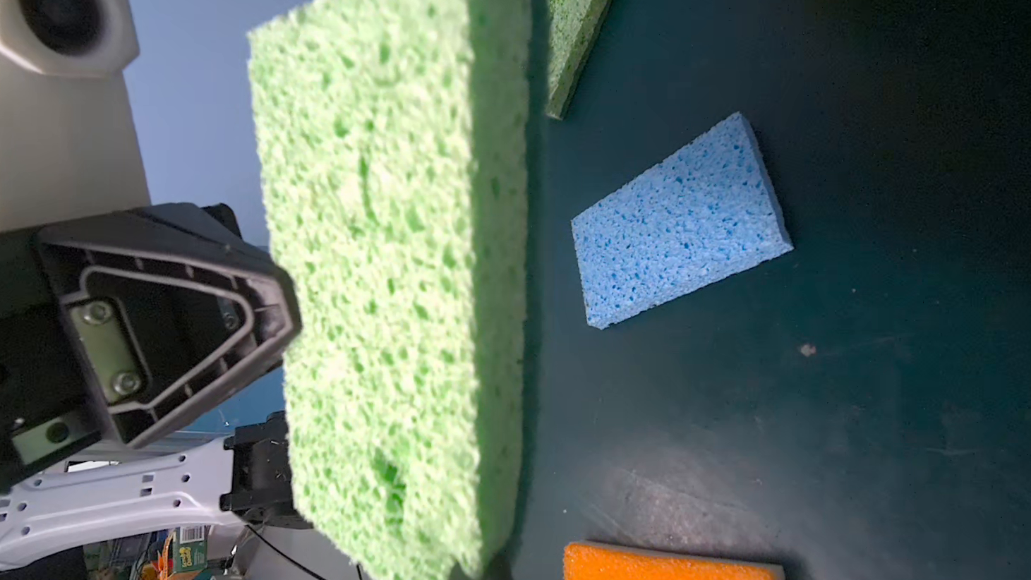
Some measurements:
### If I drag the blue sponge at pixel x=688, y=225 straight toward the green sponge at pixel x=396, y=77, which way does it move in the image, left or right?
left

### If the image is turned a quarter turn clockwise, does the green sponge at pixel x=396, y=77 end up lower or higher than the blue sponge at pixel x=688, y=225?
higher

### If the green sponge at pixel x=396, y=77 and the blue sponge at pixel x=688, y=225 were lined up directly in front of the lens without changing how far each is from it, which would be at least partly hidden, the green sponge at pixel x=396, y=77 or the blue sponge at pixel x=688, y=225?
the blue sponge

### Which fits the blank to make this true, closer to or farther from: 'the green sponge at pixel x=396, y=77 is ___ the camera than the blue sponge at pixel x=688, y=225'?
closer to

